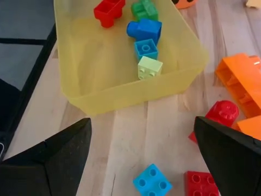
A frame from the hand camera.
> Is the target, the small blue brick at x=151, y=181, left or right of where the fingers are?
Right
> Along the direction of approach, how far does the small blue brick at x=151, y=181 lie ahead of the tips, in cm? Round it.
About 5 cm
